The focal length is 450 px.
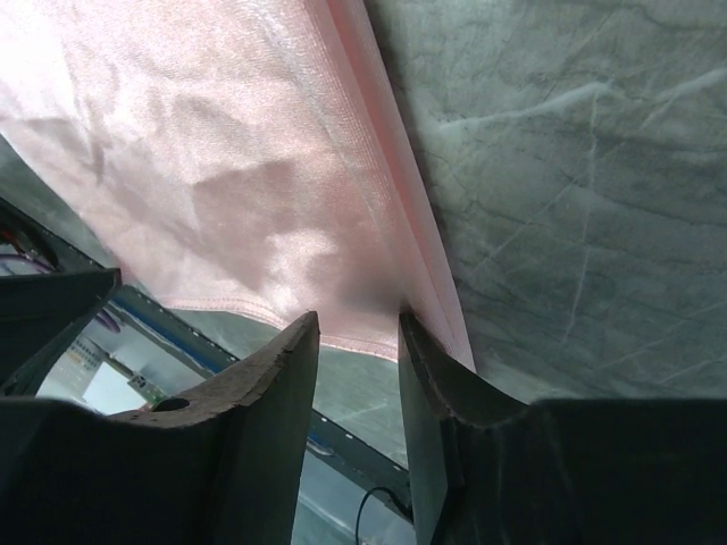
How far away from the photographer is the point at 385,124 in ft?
0.32

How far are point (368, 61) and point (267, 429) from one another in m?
0.07

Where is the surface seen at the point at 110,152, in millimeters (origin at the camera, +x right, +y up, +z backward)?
(-113, 51, -191)

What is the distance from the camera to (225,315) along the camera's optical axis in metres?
0.27

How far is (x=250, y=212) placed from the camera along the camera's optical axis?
16.0cm

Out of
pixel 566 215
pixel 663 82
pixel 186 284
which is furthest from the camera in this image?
pixel 186 284

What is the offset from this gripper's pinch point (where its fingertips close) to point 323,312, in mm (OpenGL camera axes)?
(-15, 1, -34)

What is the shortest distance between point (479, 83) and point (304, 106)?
0.05m

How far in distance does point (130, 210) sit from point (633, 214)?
9.02 inches

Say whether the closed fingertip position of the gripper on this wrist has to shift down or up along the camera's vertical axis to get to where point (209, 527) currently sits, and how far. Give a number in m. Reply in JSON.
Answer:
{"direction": "down", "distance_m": 0.020}

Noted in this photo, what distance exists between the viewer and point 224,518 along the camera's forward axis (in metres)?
0.07

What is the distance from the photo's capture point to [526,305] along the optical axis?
114 millimetres

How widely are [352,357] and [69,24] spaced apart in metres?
0.16

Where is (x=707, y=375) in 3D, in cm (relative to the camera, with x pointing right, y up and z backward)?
(7.4, -2.3, -9.7)

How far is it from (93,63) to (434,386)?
0.15m

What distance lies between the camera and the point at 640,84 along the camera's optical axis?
0.218ft

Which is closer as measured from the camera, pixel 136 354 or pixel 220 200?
pixel 220 200

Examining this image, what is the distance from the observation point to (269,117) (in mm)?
120

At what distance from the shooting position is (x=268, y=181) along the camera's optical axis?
0.14 metres

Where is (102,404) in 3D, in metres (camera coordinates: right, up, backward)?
(-0.619, -0.310, -1.016)

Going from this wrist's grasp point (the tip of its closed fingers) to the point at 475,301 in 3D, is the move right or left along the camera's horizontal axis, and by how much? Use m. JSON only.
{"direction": "right", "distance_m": 0.034}

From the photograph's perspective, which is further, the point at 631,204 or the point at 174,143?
the point at 174,143

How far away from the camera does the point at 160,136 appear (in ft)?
0.52

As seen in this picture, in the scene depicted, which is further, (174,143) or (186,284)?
(186,284)

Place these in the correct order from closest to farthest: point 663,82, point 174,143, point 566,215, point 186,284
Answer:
point 663,82 < point 566,215 < point 174,143 < point 186,284

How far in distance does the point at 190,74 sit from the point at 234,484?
0.361 feet

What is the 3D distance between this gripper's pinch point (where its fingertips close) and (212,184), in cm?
7.2
